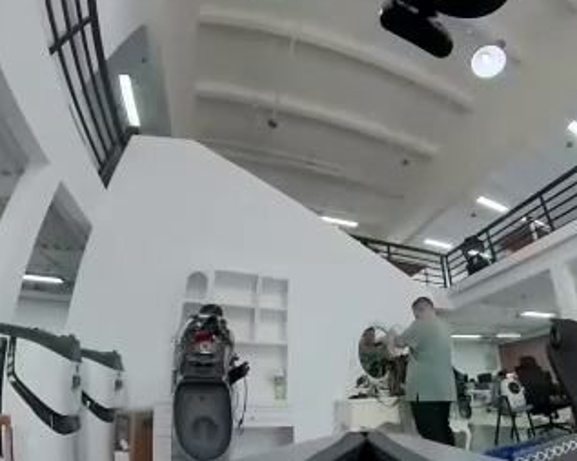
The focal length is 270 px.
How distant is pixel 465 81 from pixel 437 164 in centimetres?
228.0

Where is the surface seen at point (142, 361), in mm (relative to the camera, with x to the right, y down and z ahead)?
(-1256, 1011, 2087)

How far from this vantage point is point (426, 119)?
17.801 ft

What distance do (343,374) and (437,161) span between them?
590.4 cm

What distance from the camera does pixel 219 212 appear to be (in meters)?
3.052

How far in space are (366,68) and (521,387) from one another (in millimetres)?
5822

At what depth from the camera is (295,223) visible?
3.185 m

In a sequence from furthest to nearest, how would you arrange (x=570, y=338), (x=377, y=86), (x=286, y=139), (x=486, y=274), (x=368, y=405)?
(x=286, y=139), (x=377, y=86), (x=486, y=274), (x=368, y=405), (x=570, y=338)

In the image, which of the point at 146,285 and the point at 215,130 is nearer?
the point at 146,285

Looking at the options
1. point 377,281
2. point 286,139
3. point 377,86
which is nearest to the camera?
point 377,281

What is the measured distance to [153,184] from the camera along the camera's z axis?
3148mm

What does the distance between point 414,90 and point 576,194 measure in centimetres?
355.2

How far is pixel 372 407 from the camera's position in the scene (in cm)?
195.3

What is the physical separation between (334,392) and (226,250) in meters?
1.739

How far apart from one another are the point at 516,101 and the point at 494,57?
170.5 cm

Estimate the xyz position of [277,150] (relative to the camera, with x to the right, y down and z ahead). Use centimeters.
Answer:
(-28.3, -187.6, 665.2)

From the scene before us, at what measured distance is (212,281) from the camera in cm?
249.4

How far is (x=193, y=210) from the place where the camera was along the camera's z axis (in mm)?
3016

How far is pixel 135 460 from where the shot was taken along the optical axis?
1.382 metres

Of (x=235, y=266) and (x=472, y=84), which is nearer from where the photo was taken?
(x=235, y=266)

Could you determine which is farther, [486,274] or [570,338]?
[486,274]

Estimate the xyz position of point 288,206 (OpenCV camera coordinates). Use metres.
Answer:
(-0.003, -0.277, 3.300)

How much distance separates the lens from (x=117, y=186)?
308.7cm
